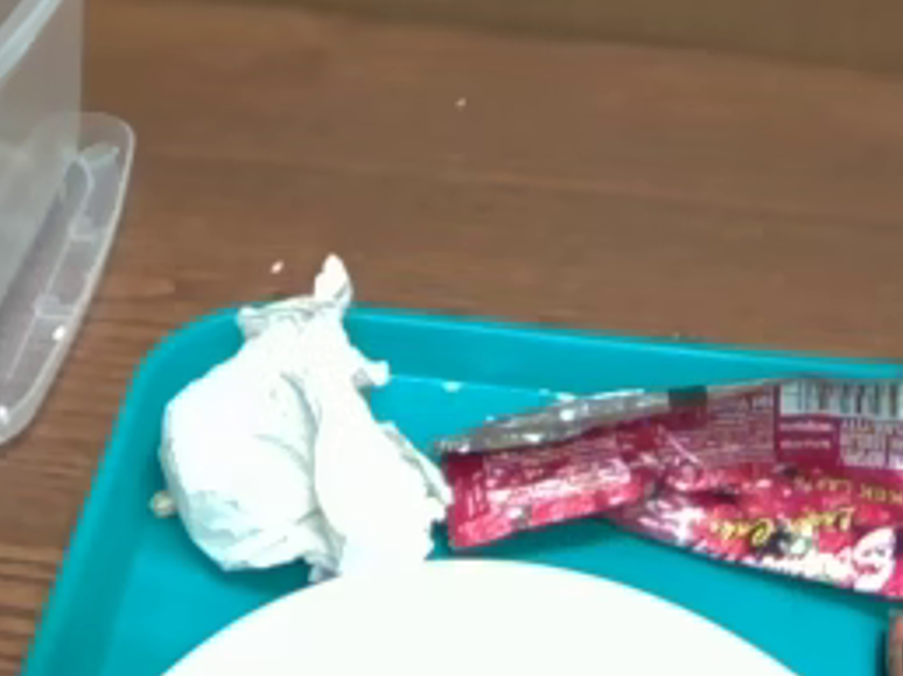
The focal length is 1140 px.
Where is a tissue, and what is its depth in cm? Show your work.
Pixel: (306, 485)
Opposite edges: (177, 502), (370, 411)
Size in the image = sqrt((370 - 177)^2 + (502 - 411)^2) = 213 px
Actual size ≈ 5.4 cm
Distance = focal length * actual size / size in the image = 1140 * 5.4 / 213 = 28.9 cm
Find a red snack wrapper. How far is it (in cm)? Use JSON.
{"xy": [785, 478], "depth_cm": 30.5}
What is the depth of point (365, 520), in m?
0.277
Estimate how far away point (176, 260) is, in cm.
41.0
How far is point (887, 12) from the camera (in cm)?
59.0
